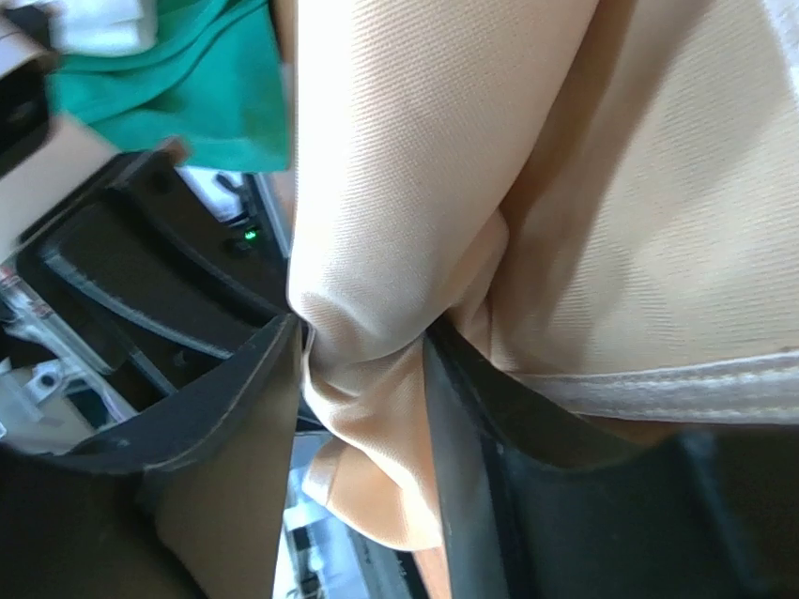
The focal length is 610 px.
**Question:** how far is the green cloth located at <196, 90> away from the gripper tips
In m, please. Leave out the unit.
**Answer:** 0.221

